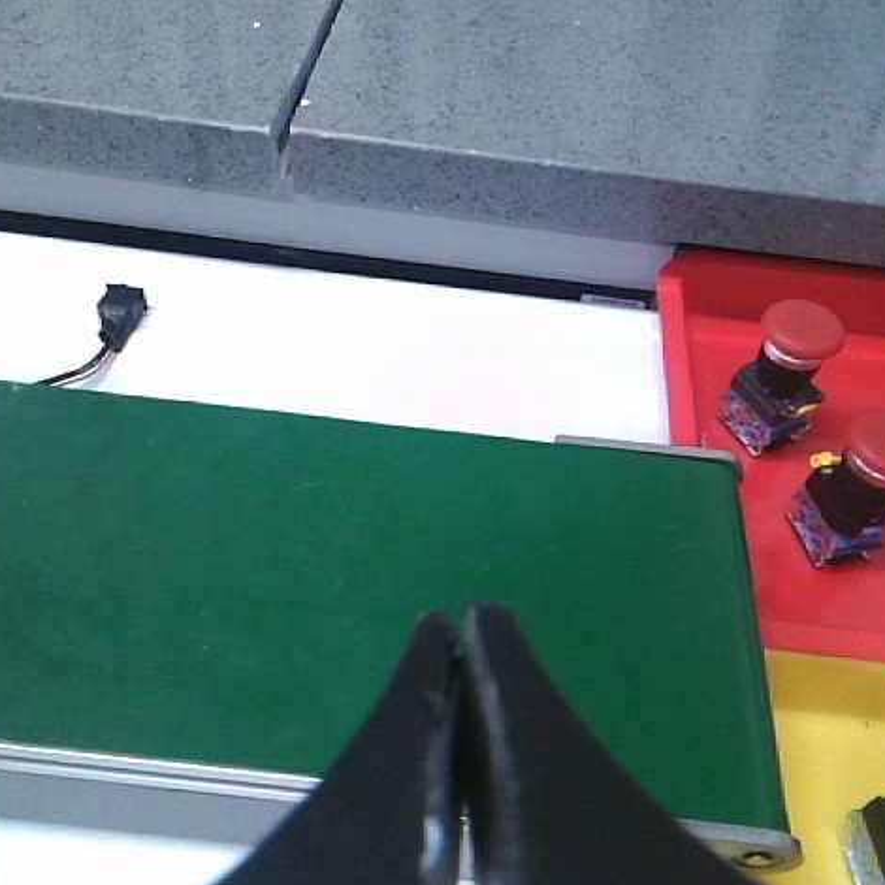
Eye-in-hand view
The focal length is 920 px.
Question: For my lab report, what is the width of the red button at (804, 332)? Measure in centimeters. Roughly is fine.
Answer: Close to 4 cm.

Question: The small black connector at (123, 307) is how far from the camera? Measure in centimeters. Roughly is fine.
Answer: That's 51 cm.

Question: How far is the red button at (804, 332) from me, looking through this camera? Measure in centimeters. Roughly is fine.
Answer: 43 cm or so.

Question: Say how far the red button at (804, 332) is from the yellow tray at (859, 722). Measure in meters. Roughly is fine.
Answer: About 0.17 m, straight-line.

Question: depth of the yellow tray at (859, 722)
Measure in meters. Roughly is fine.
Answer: I'd estimate 0.38 m.

